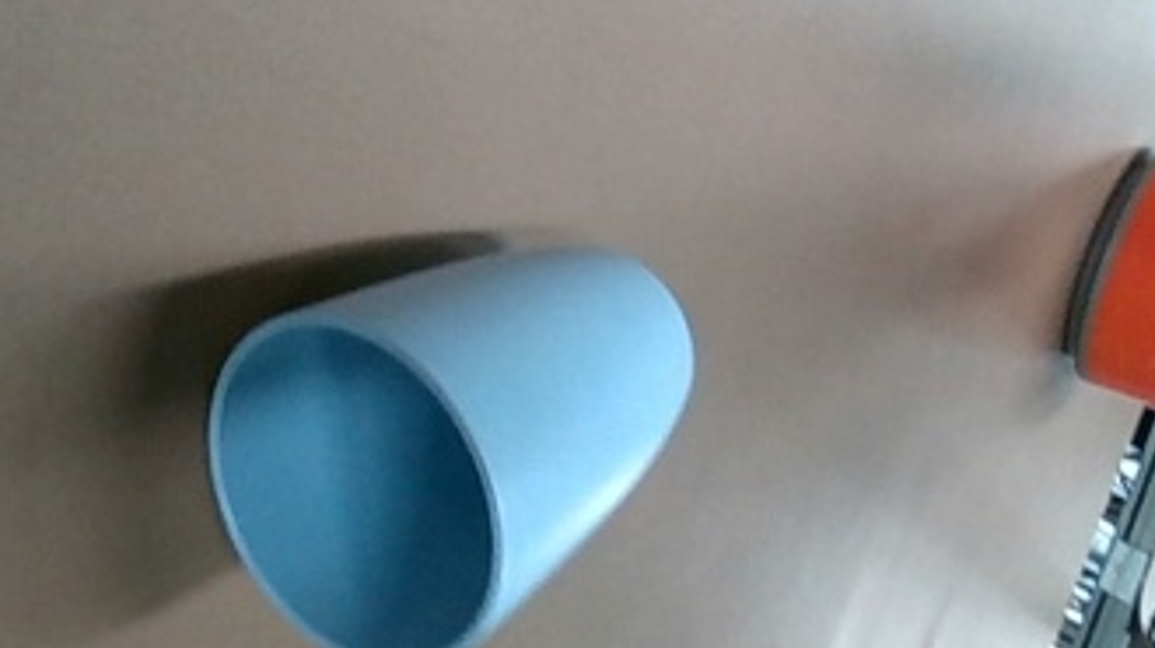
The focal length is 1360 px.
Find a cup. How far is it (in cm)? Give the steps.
Location: (449, 499)
Edge pixels: (265, 590), (602, 253)
Apparent size = √((602 − 265)² + (590 − 253)²) = 477 px
Physical size ≈ 11.0 cm
Distance = focal length × physical size / apparent size = 1360 × 11.0 / 477 = 31.4 cm
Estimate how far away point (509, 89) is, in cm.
34.0
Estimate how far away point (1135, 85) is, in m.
0.899
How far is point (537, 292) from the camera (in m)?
0.304
